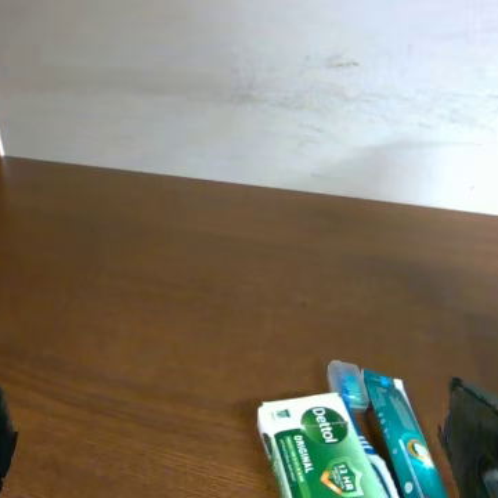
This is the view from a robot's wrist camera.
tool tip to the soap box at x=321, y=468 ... 17.1 cm
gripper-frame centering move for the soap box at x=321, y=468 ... 4.8 cm to the right, 13.6 cm down
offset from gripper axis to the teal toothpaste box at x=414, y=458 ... 10.4 cm to the right, 14.7 cm down
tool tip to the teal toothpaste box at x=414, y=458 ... 20.9 cm
